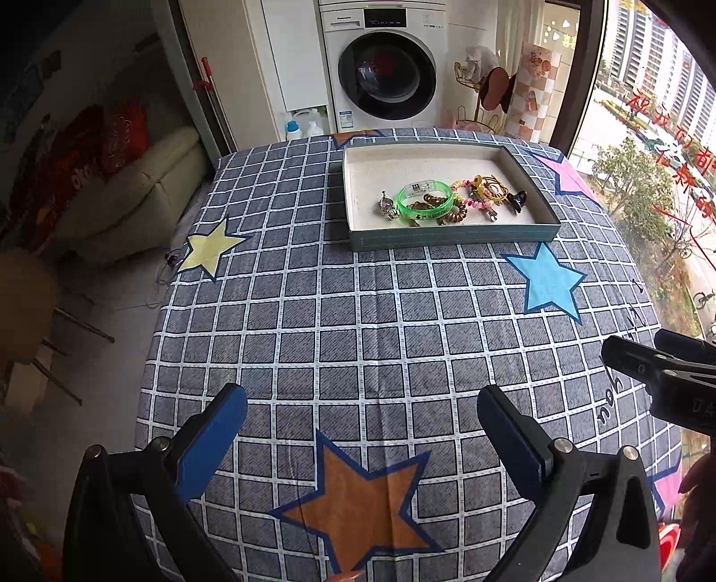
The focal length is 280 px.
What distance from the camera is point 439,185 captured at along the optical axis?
349mm

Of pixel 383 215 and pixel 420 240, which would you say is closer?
pixel 420 240

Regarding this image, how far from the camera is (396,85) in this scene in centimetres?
100.4

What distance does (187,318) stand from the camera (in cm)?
30.9

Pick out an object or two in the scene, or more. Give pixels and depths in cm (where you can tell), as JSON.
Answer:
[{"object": "washing machine", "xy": [385, 67]}, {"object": "chair", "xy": [27, 291]}, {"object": "sofa", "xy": [134, 188]}, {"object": "checked blue-grey cloth", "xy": [358, 323], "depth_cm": 28.7}, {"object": "green bangle", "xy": [424, 204]}, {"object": "silver trinket", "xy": [387, 207], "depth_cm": 35.0}]

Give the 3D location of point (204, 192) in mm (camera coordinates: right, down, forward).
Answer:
(-872, -634, 1267)

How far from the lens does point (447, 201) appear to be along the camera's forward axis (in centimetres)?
32.1

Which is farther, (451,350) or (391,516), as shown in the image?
(451,350)

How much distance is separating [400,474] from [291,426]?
0.110 m

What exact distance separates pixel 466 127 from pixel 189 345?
147.6cm

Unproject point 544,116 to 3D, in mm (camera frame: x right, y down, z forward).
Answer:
(780, -805, 764)

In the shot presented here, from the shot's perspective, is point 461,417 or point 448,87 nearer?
point 461,417

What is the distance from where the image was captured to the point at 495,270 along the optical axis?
0.307 m

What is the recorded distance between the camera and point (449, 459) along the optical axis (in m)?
0.214

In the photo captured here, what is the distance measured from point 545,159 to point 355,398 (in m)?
0.600

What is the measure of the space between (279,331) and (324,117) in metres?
1.474

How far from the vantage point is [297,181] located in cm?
42.0

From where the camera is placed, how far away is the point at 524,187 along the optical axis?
365mm
